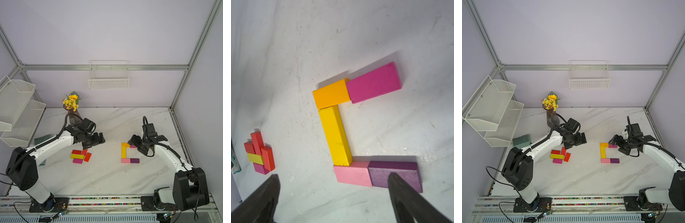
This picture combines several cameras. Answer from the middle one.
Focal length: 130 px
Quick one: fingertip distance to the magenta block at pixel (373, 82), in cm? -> 10.6
